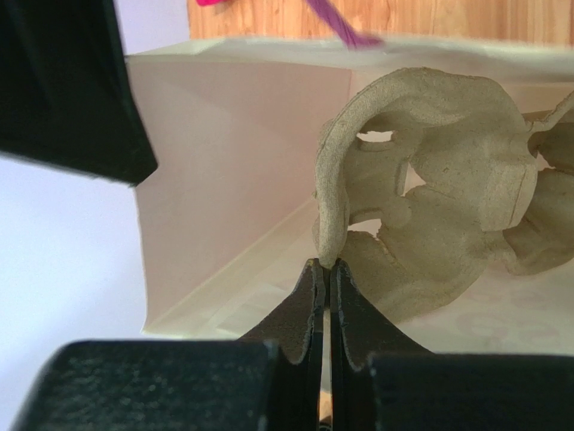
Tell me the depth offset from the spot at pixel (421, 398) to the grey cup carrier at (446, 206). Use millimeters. 126 mm
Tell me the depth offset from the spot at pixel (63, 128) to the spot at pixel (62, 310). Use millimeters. 560 mm
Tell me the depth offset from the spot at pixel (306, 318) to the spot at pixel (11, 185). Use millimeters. 522 mm
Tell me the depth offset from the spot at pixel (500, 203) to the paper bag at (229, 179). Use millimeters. 48 mm
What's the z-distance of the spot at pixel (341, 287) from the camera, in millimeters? 108 mm
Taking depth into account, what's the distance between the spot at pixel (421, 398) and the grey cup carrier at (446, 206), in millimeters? 139 mm
